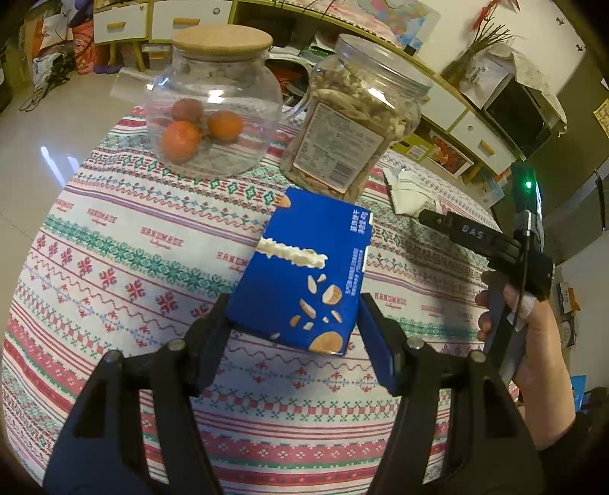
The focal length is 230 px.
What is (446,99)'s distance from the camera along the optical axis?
688mm

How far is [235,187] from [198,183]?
0.119ft

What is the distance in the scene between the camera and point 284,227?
0.127 metres

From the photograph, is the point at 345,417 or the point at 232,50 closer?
the point at 232,50

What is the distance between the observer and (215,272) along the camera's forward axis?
17.1 cm

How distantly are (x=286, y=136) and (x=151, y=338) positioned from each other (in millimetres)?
250

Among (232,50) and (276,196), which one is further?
(276,196)

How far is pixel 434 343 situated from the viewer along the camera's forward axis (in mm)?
203

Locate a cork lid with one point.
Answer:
(222, 40)

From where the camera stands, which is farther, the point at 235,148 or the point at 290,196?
the point at 235,148

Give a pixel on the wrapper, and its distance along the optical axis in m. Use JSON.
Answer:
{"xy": [409, 190], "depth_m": 0.249}

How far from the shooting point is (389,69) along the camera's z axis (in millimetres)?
122

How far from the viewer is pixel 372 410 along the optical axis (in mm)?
151

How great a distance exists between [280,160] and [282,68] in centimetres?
77.6

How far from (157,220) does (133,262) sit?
4.2 cm

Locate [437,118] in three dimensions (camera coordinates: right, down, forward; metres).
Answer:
(0.626, -0.524, 0.782)

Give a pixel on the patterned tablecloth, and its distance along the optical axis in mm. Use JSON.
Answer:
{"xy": [133, 248], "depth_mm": 158}

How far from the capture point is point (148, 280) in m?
0.151

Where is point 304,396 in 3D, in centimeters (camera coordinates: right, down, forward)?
(0.8, 11.7, 14.6)

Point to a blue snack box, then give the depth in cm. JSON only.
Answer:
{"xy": [305, 274], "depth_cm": 11.3}

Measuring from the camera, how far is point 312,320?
10.1 cm
